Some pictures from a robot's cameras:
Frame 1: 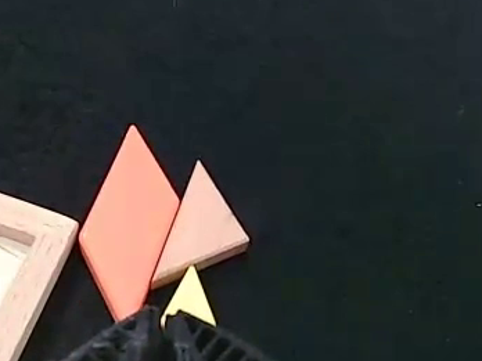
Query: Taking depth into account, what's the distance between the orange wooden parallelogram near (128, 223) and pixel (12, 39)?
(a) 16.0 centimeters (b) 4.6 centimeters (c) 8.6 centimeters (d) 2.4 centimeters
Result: (c) 8.6 centimeters
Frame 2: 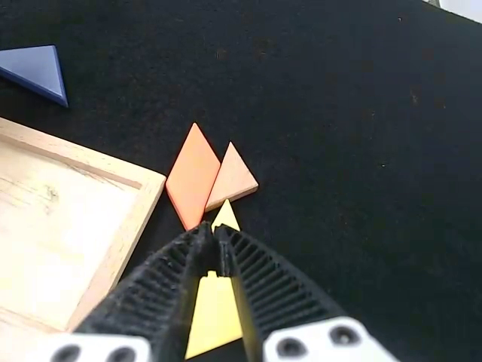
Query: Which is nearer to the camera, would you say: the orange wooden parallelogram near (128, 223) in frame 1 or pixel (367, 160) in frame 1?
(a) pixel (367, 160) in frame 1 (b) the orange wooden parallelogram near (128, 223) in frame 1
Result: (b) the orange wooden parallelogram near (128, 223) in frame 1
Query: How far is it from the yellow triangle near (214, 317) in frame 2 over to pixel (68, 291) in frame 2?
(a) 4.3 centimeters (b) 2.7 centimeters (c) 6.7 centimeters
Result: (c) 6.7 centimeters
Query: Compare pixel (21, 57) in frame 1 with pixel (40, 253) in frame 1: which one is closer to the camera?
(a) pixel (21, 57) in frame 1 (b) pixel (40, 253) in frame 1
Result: (b) pixel (40, 253) in frame 1
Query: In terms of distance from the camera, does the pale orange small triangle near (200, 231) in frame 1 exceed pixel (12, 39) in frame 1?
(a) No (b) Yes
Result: (a) No
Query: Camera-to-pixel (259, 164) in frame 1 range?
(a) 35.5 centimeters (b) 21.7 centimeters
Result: (b) 21.7 centimeters
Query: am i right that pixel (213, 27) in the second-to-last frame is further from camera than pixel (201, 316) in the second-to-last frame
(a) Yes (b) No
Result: (a) Yes
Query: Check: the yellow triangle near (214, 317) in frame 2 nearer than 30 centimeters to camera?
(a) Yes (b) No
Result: (a) Yes
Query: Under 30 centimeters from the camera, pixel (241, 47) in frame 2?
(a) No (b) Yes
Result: (b) Yes
